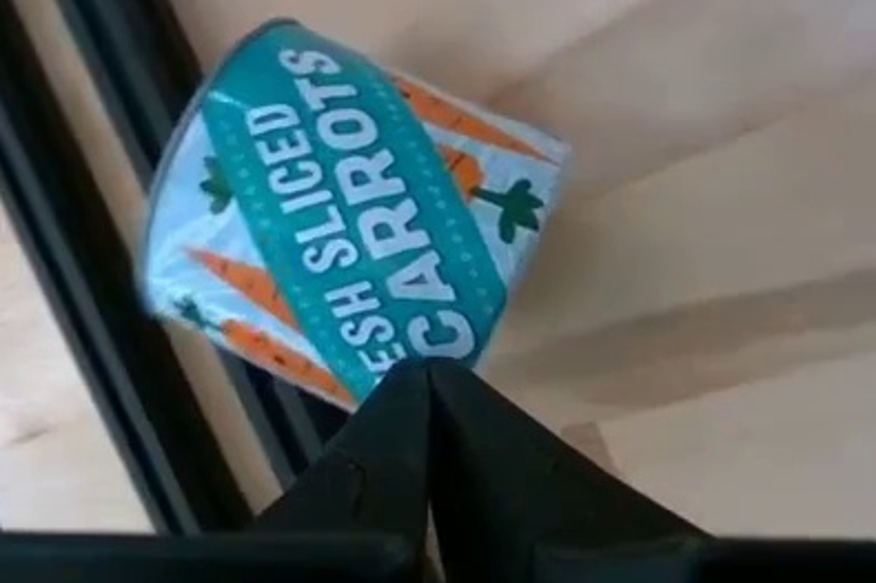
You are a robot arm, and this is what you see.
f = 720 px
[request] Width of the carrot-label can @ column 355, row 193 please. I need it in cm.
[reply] approximately 6.3 cm
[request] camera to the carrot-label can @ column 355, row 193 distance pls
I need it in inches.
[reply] approximately 4.7 in
